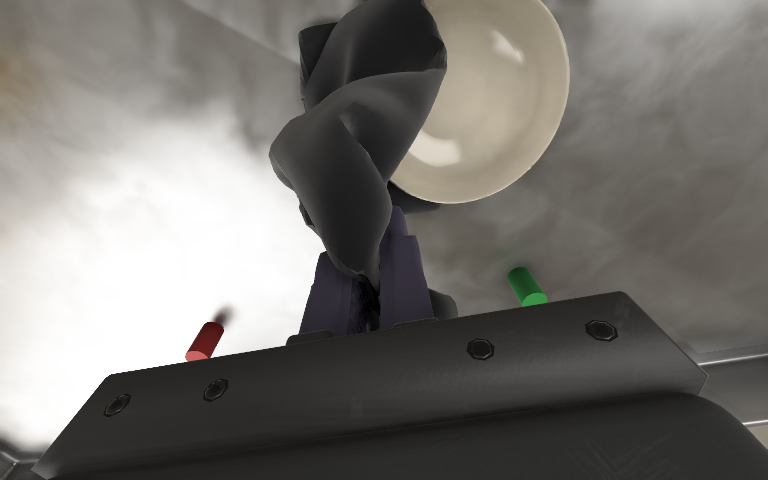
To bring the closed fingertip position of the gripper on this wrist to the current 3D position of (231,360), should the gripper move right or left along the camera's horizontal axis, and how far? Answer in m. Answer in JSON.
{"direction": "left", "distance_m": 0.027}

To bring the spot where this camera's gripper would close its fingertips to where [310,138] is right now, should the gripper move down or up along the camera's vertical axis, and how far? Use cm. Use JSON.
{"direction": "up", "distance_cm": 3.1}

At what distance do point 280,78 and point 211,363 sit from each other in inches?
10.12

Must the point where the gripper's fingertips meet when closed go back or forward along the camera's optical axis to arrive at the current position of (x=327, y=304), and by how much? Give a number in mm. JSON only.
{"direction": "back", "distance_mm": 57}

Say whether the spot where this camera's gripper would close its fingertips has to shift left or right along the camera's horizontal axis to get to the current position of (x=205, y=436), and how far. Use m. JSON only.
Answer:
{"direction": "left", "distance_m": 0.025}

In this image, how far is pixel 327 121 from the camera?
4.50 inches

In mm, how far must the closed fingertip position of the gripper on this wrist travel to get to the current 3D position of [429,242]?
205

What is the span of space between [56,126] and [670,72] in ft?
1.716

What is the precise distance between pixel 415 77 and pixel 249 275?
293mm

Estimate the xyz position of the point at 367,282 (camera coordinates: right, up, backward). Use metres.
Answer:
(-0.005, -0.014, -0.105)

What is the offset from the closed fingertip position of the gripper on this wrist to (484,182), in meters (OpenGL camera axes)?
(0.090, 0.043, -0.123)

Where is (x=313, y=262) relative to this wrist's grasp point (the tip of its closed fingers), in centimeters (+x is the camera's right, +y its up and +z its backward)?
(-7.3, -3.1, -20.8)

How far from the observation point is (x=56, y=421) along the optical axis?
50.4 cm

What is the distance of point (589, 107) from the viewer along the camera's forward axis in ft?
0.927

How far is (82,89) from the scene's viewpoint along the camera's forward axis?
26.6 centimetres

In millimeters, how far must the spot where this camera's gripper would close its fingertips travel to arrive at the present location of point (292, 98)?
181

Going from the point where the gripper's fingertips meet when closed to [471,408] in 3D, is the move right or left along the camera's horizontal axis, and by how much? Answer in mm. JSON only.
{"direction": "right", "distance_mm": 18}

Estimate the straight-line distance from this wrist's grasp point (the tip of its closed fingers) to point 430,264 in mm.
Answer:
223

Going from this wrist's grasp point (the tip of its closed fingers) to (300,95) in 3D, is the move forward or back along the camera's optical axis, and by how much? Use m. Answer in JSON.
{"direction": "forward", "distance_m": 0.119}

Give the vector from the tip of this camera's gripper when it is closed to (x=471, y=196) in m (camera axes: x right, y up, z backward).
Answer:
(0.078, 0.031, -0.118)
